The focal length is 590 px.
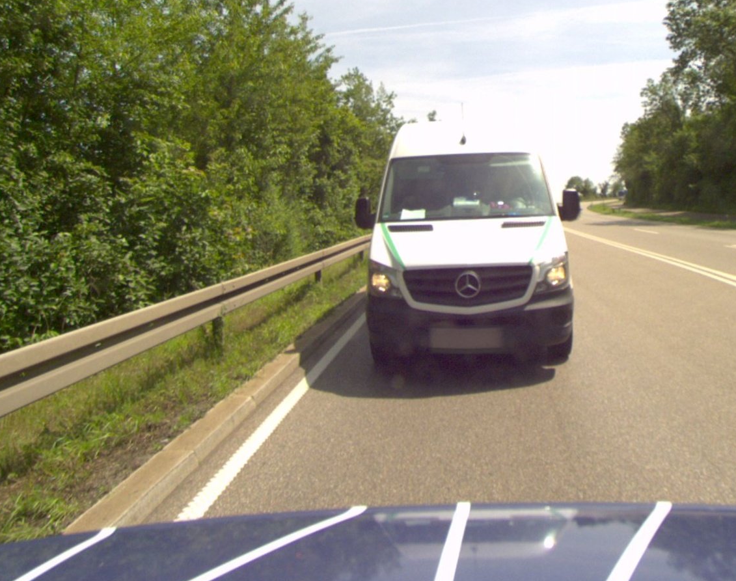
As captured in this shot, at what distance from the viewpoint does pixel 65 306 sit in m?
7.09

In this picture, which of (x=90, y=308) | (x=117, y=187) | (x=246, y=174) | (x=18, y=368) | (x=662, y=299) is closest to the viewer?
(x=18, y=368)

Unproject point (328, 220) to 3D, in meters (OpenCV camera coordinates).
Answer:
(-1.07, -2.33, 19.42)

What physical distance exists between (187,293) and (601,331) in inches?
246

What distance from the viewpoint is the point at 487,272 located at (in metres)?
5.12

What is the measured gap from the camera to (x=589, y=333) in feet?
23.5

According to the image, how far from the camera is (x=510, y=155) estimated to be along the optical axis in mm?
6212

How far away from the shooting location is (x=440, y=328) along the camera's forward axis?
16.8 feet

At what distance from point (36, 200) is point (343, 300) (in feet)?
14.7

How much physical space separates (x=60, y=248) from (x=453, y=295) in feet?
15.4

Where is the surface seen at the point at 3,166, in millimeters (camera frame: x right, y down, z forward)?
(-3722, -1355, 6833)

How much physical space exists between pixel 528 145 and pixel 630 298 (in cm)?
409

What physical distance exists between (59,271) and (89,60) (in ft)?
10.8

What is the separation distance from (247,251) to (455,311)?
251 inches

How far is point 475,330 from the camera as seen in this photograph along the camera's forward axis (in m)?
5.06

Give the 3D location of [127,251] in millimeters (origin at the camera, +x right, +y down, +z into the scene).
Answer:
(-3191, -602, 8861)

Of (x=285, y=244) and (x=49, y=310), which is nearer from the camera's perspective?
(x=49, y=310)

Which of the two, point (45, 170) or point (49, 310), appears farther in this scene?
point (45, 170)

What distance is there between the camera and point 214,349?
6.17m

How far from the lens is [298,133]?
17.1 metres

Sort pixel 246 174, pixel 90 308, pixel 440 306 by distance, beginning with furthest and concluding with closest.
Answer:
pixel 246 174 > pixel 90 308 > pixel 440 306

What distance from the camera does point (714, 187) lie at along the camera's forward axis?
46.9 meters

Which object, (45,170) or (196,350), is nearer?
(196,350)
